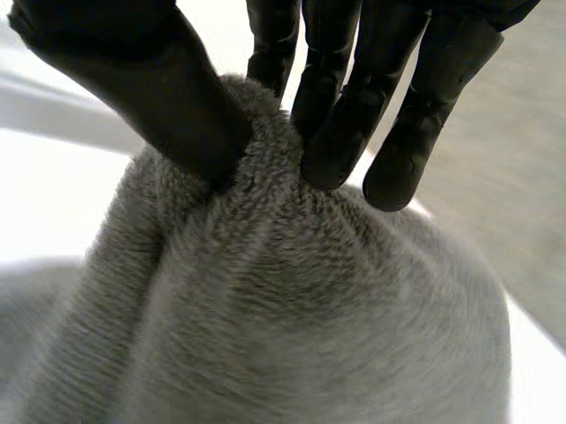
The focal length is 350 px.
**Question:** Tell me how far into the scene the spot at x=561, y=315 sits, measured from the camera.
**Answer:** 0.497 m.

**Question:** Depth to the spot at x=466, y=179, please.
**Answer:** 0.600 m.

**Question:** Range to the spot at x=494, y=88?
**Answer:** 0.572 m.

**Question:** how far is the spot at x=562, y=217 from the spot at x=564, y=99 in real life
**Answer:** 0.173 m.

